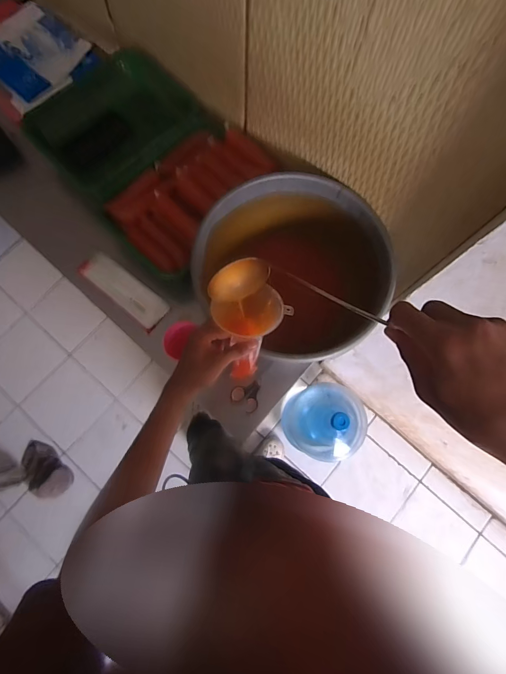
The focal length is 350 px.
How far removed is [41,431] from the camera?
1.477m

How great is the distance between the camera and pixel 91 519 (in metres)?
0.452

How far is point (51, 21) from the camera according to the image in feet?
3.087

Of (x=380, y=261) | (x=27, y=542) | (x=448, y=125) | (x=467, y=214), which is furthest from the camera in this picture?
(x=27, y=542)

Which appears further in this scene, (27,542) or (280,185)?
(27,542)

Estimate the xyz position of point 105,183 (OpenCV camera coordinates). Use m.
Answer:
(-0.327, -0.342, 0.780)

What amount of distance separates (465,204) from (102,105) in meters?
0.920

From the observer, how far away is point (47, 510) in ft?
4.649

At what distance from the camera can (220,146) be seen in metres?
0.783

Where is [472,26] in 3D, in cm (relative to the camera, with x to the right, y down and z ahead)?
(23.7, -33.6, 38.0)

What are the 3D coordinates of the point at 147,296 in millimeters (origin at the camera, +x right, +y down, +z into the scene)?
(-239, -93, 795)

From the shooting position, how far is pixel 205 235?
0.696m

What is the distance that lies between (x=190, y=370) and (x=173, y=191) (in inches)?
19.20

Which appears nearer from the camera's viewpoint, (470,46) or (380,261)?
(470,46)

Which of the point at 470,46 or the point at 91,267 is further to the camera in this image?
the point at 91,267

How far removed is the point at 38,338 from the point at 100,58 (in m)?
1.160

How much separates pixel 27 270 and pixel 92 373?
0.611 metres

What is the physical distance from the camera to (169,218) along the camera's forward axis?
791 mm

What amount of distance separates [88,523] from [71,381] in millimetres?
1244

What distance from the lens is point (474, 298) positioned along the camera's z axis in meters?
0.571

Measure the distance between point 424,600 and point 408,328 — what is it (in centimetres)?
101.9

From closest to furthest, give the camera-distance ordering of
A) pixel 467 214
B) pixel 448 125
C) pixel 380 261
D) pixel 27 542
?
pixel 448 125 < pixel 467 214 < pixel 380 261 < pixel 27 542

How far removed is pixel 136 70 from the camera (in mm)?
974
